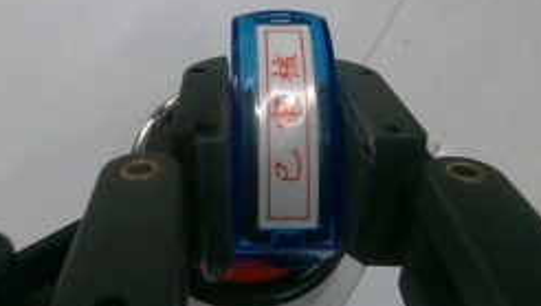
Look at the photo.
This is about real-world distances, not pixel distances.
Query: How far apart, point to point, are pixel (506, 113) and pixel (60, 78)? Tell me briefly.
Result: About 15.9 centimeters, straight-line.
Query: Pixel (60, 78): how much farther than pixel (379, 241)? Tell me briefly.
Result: About 5.7 centimeters further away.
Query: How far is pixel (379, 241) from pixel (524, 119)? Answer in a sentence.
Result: It's about 12.2 centimeters.
